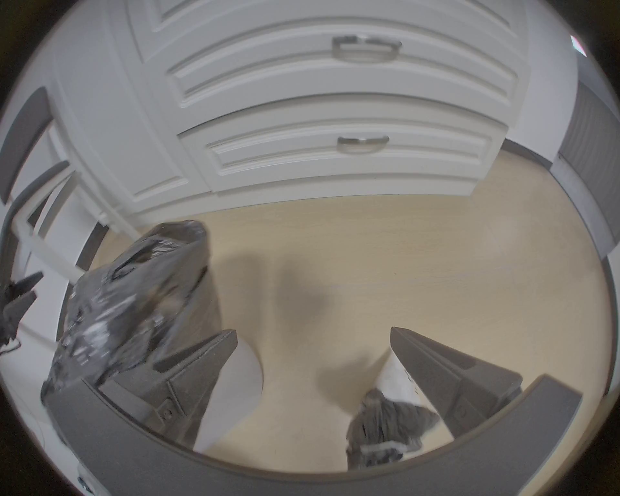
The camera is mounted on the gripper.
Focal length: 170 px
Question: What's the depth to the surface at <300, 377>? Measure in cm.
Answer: Somewhere near 24.3 cm.

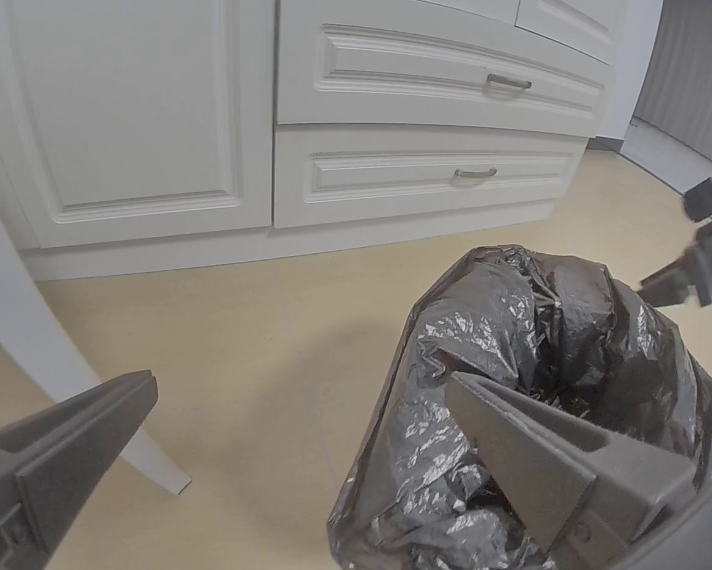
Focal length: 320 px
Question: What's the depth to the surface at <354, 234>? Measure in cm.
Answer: Somewhere near 60.0 cm.

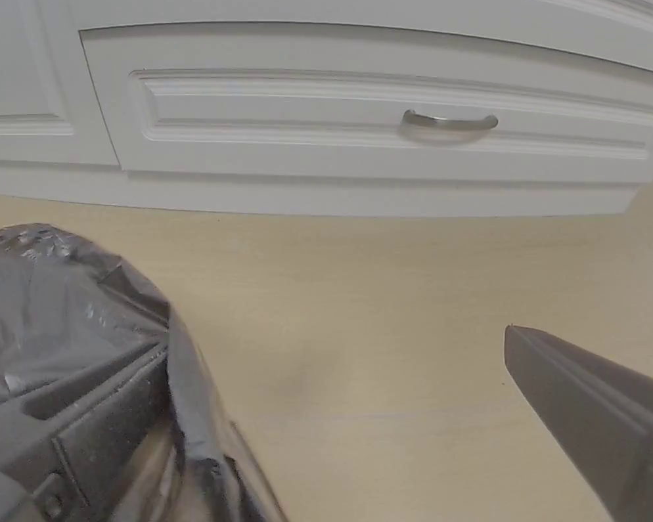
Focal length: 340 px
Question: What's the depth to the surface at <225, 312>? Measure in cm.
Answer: Somewhere near 37.4 cm.

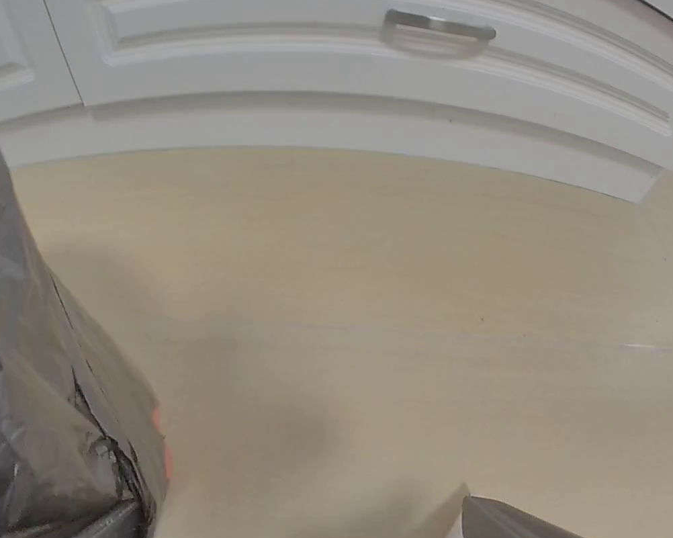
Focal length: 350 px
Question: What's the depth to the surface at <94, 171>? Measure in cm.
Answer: Somewhere near 39.7 cm.

